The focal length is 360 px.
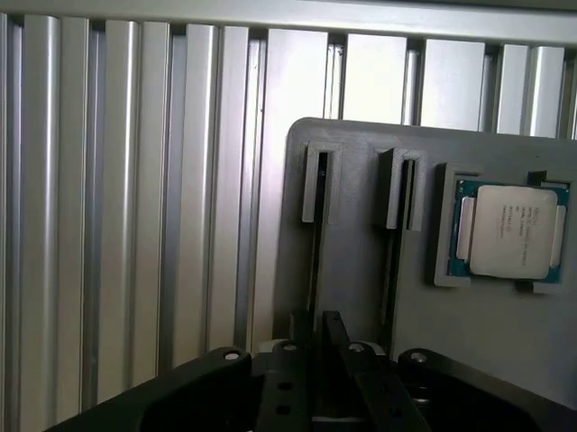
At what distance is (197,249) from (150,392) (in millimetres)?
105

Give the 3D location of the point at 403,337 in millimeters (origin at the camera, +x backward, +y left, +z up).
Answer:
(-177, -58, -59)

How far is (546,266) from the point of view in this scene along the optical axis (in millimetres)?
163

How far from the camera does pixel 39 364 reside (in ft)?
0.60

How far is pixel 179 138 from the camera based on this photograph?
0.597ft

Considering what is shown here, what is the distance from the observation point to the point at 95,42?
0.589 ft

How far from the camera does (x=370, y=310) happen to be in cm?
17.6

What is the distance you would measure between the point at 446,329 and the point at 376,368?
101 millimetres

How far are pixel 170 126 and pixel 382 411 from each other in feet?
0.53

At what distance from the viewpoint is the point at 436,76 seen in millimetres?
179

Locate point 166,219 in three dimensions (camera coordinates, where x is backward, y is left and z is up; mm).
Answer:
(-183, 63, 1)

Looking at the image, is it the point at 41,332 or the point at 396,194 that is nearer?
the point at 396,194

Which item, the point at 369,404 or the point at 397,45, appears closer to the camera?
the point at 369,404

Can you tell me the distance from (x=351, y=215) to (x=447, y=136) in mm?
61

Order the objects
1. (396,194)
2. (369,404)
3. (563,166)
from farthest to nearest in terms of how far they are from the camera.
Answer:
(563,166), (396,194), (369,404)

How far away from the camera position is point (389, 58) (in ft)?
0.59

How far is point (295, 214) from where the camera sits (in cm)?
17.6

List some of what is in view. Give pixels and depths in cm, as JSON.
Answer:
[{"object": "ram", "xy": [315, 251], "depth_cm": 17.2}, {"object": "fixture", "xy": [361, 298], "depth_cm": 17.6}, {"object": "processor", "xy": [510, 230], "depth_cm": 16.1}, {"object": "tabletop", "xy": [108, 224], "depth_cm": 18.2}]
